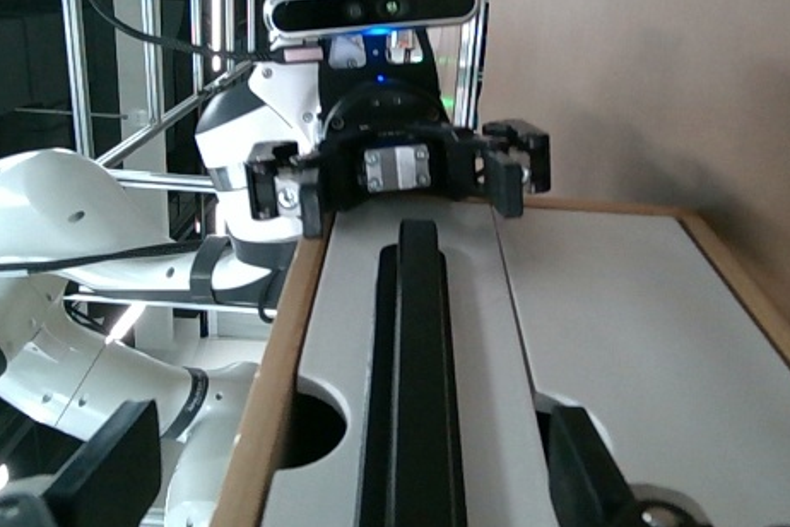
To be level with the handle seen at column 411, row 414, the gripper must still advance 1 centimeter.
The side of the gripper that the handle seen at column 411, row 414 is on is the right.
